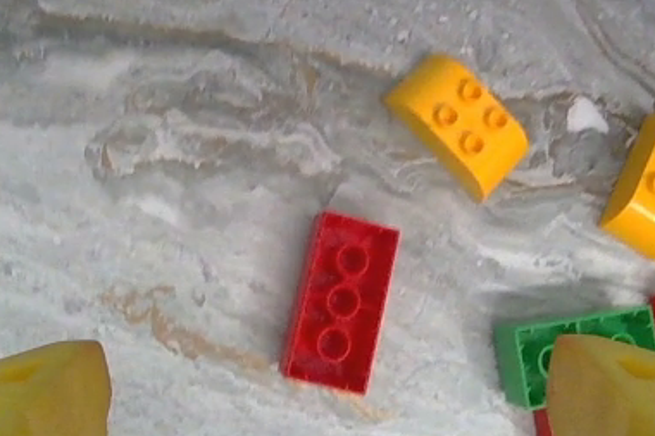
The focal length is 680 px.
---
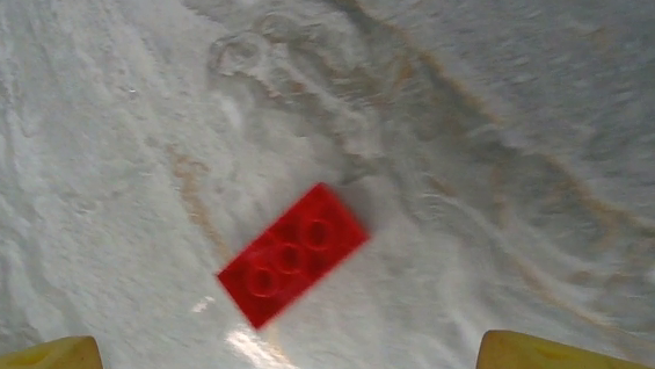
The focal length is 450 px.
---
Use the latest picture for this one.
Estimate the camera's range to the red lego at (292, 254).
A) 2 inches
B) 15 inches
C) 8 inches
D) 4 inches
C
